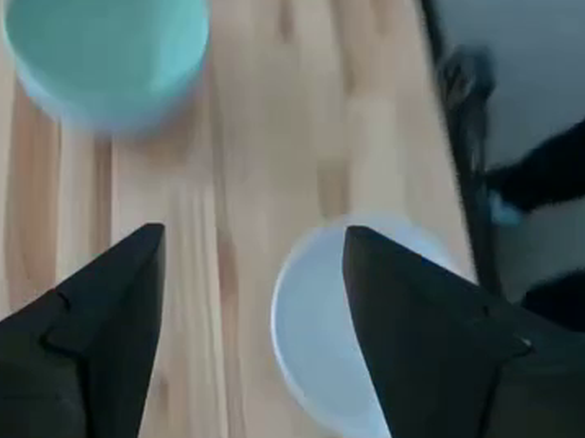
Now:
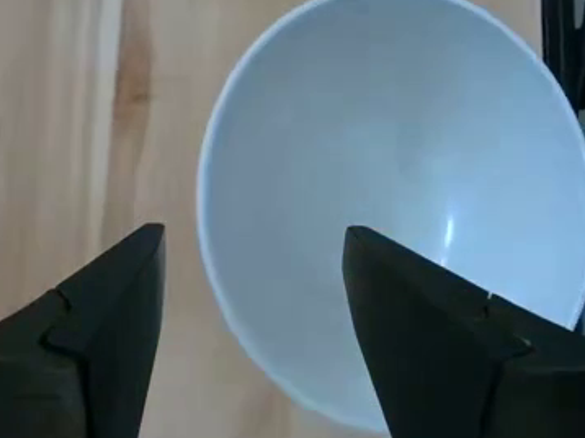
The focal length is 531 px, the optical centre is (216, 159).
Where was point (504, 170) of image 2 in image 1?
hidden
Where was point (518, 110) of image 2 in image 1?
hidden
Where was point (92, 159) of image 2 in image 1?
[216, 314]
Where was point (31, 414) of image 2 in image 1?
on the gripper
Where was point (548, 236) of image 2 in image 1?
hidden
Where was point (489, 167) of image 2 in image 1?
hidden
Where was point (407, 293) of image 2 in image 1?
on the gripper
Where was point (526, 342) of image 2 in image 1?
on the gripper
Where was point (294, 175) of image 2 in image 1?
[323, 309]
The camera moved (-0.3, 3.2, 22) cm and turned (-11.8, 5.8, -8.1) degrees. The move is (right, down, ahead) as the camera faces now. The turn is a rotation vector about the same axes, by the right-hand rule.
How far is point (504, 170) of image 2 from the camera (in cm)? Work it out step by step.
Same point in image 1: hidden, so can't triangulate
Estimated depth ≈ 21.5 cm
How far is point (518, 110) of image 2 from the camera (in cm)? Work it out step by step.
Same point in image 1: hidden, so can't triangulate
Estimated depth ≈ 19.9 cm
